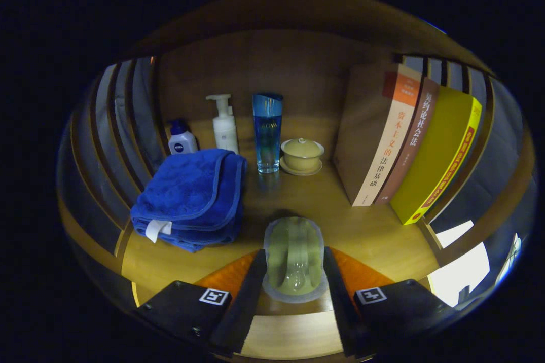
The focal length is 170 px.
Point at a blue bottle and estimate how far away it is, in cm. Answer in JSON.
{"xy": [267, 101], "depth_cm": 23.2}
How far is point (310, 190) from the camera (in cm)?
31.6
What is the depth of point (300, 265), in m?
0.141
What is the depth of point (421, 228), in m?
0.240
